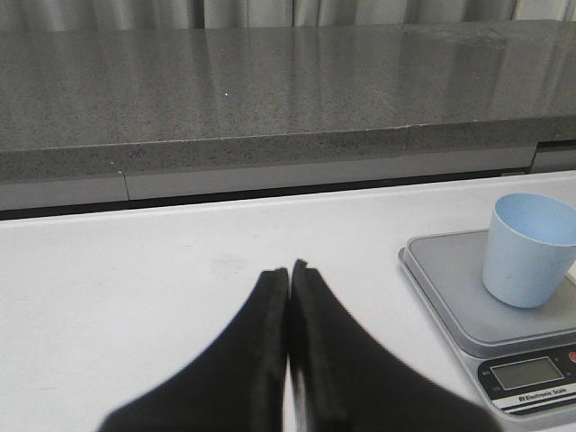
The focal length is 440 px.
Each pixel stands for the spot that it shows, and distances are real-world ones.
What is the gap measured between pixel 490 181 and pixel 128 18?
860 millimetres

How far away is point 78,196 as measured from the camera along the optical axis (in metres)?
0.568

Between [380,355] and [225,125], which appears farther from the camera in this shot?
[225,125]

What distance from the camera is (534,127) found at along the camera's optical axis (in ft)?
2.035

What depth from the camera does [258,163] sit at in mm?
576

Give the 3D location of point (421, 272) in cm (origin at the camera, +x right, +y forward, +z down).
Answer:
(13.1, 43.6, 7.5)

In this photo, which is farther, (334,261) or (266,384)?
(334,261)

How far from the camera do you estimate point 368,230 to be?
1.798 feet

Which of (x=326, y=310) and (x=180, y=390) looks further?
(x=326, y=310)

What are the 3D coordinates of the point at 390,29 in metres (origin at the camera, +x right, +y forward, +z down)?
(0.245, 1.072, -0.402)

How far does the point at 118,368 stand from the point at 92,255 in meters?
0.167

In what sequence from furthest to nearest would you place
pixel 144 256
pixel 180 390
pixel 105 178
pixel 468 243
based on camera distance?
pixel 105 178 > pixel 144 256 > pixel 468 243 > pixel 180 390

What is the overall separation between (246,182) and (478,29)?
2.628 feet

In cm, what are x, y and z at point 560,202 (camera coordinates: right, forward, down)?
(23.3, 38.2, 0.5)

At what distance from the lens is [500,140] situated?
0.624 m

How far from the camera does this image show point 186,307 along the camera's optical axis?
0.442 metres

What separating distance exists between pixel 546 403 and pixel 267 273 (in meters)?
0.324

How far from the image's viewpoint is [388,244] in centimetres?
52.7

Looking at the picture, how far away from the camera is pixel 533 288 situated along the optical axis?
0.372 meters

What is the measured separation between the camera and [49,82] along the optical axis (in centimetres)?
71.4

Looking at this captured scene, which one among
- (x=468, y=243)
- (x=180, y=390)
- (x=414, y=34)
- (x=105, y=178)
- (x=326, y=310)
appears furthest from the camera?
(x=414, y=34)

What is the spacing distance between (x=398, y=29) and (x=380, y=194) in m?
0.620

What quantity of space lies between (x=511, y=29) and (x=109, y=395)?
1143mm
